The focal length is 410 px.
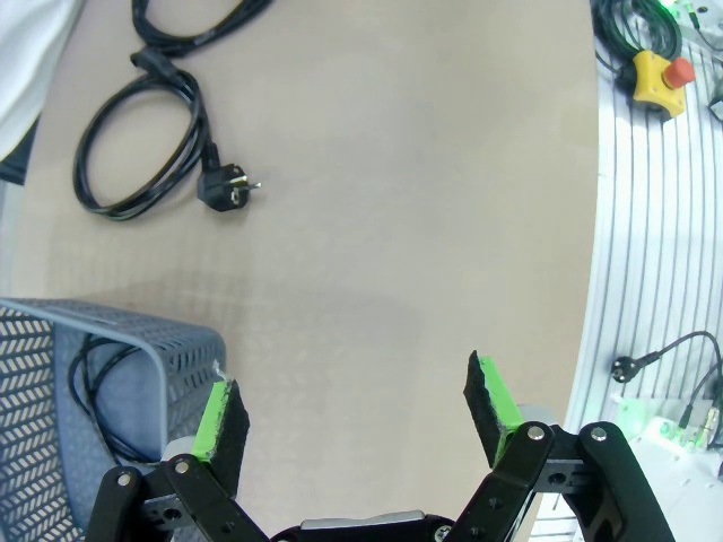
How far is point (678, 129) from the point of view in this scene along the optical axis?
458 millimetres

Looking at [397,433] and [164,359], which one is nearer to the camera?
[164,359]

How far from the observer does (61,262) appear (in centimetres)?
34.5

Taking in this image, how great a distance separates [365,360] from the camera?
1.094 ft

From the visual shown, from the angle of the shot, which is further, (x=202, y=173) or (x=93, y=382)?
(x=93, y=382)

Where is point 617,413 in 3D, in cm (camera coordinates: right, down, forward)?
(34.5, 18.5, 45.9)

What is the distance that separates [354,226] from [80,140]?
296 mm

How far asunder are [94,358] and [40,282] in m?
0.113

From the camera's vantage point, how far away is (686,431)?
40.6cm

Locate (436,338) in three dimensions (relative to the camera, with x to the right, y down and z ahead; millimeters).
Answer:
(61, 50, 331)

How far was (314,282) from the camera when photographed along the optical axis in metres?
0.334

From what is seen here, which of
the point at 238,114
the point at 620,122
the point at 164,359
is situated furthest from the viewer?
the point at 620,122

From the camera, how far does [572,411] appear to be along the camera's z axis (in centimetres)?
46.9

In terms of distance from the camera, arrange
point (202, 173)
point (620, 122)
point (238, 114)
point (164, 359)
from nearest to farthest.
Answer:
point (164, 359) → point (202, 173) → point (238, 114) → point (620, 122)

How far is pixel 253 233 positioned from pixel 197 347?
10.8cm

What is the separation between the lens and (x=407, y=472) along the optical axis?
33.2 cm

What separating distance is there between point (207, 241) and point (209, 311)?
6.1 cm

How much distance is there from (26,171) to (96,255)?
0.168 meters

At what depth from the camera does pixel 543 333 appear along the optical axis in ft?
1.077

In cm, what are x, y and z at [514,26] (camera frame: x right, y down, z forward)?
(14.8, -24.3, 32.7)

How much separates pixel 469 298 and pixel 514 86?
19.8 cm

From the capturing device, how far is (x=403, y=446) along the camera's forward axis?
332 mm

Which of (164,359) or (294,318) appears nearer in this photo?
(164,359)
